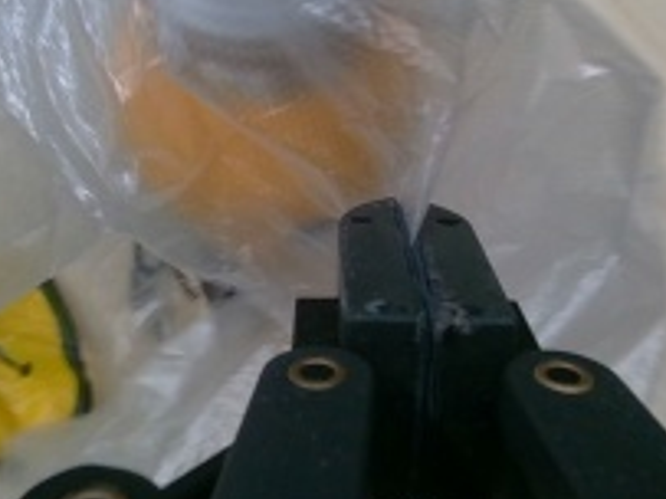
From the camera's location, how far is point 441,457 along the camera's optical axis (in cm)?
7.9

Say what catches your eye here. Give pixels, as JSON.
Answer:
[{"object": "bottle", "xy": [267, 132]}]

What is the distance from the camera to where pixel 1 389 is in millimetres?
219

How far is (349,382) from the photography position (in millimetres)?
69

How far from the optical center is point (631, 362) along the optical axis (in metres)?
0.23

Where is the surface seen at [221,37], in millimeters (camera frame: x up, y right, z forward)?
(27, -14, 89)

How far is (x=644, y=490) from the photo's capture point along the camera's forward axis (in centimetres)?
5.5

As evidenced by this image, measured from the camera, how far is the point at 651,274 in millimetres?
245

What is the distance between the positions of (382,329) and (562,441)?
0.02 m

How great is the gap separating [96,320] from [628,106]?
8.09 inches

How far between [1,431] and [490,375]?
18.8cm

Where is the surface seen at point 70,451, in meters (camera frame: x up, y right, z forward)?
(-0.061, -0.080, 0.220)

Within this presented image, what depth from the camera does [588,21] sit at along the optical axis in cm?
28.1

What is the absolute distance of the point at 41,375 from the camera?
222 mm
